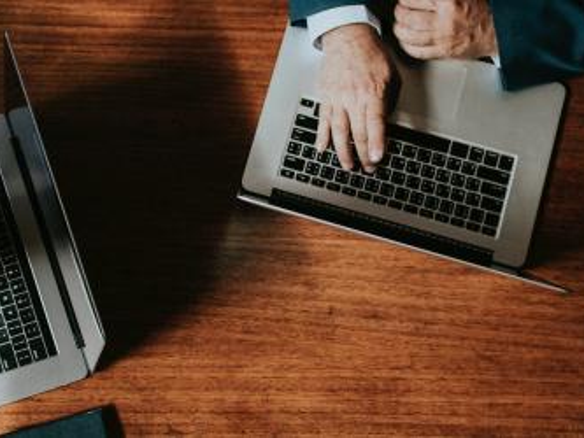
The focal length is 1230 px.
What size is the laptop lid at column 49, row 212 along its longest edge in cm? About 38 cm.
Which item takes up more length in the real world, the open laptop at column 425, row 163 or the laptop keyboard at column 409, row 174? The open laptop.
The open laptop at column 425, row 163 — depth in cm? About 138 cm.
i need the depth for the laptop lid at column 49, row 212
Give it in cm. About 137 cm.
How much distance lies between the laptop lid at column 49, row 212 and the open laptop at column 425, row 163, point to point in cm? About 42 cm.
